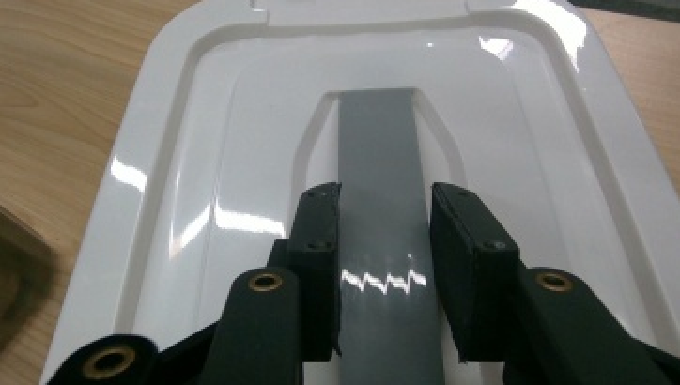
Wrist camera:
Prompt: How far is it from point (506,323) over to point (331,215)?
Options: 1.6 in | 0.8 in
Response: 1.6 in

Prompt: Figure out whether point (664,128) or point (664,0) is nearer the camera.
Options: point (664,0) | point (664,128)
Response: point (664,128)

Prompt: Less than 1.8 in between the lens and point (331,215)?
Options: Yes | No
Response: No

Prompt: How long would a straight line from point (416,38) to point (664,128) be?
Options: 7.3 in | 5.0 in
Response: 5.0 in

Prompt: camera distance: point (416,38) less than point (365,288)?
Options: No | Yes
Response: No

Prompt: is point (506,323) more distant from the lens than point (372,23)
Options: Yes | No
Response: No

